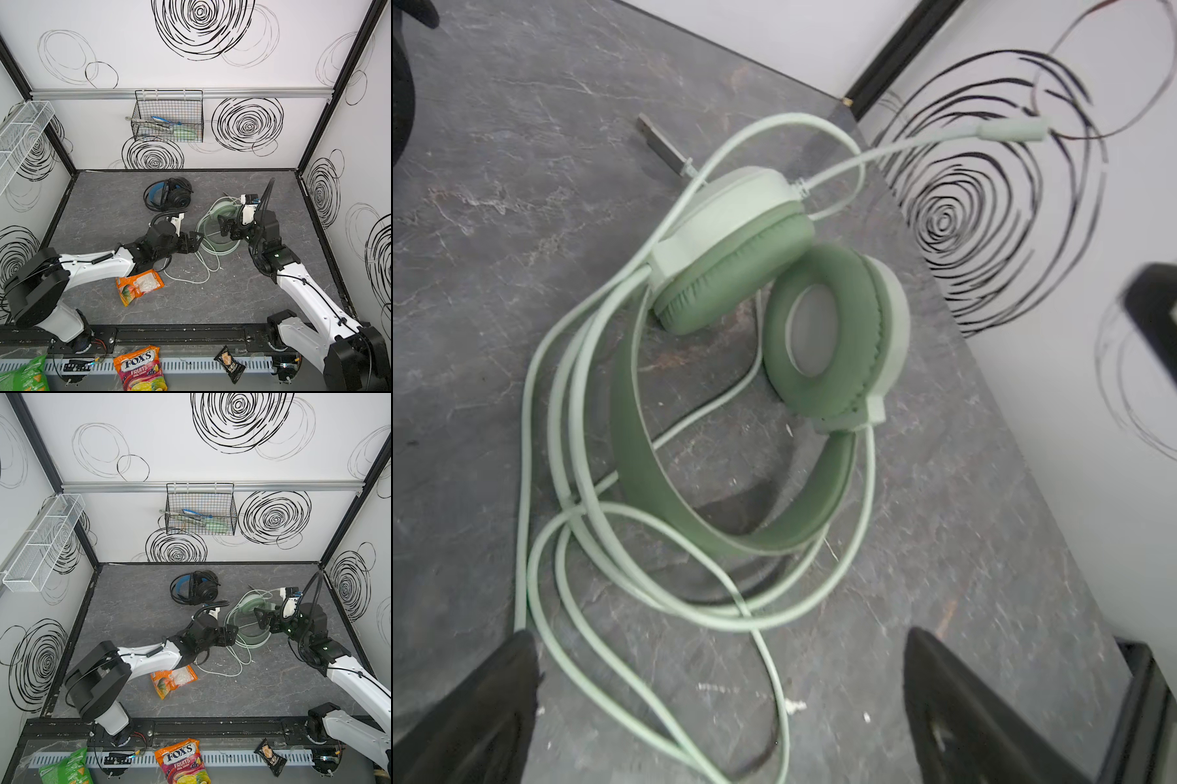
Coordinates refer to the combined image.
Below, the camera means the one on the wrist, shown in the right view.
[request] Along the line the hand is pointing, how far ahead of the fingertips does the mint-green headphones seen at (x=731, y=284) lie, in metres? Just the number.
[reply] 0.158
